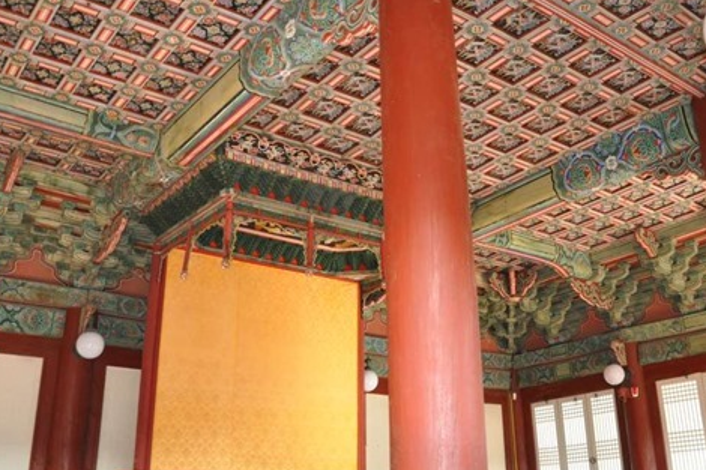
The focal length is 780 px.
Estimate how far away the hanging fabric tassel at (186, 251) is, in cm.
593.0
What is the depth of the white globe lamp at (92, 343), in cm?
648.0
